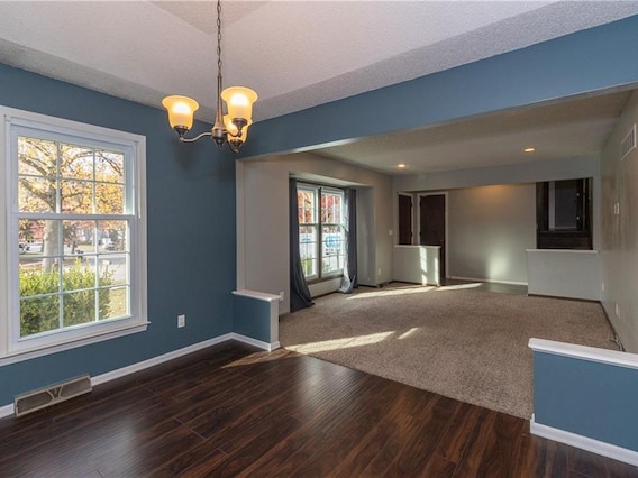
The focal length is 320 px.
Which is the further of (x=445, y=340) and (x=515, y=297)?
(x=515, y=297)

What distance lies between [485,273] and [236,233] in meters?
6.56

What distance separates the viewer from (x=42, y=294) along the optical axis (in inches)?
99.8

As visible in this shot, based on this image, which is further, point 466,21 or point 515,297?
point 515,297

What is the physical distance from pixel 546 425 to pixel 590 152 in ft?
16.8

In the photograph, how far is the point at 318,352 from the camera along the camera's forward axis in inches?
137

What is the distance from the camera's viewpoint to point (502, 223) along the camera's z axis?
7.75 meters

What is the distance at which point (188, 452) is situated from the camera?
6.44 ft

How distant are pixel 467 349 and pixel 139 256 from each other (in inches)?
139

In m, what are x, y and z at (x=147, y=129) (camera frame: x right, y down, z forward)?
(-1.67, -1.07, 3.12)

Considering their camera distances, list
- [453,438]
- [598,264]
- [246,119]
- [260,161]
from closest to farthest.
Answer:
[246,119] < [453,438] < [260,161] < [598,264]

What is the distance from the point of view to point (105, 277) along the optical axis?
2.91 m

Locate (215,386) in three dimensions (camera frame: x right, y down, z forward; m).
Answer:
(-0.89, 1.27, 2.77)

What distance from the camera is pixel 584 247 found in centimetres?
628

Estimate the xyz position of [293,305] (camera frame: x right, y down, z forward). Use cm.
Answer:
(-42, 109, 526)

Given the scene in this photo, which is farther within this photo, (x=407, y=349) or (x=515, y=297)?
(x=515, y=297)

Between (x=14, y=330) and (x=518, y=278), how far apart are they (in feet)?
28.5

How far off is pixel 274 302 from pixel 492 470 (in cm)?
240

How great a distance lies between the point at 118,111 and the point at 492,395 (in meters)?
4.02

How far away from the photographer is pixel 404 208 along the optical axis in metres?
8.19

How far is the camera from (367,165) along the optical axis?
21.1ft

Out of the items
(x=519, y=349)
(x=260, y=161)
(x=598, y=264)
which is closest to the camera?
(x=519, y=349)

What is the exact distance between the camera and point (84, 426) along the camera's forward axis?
7.21 feet
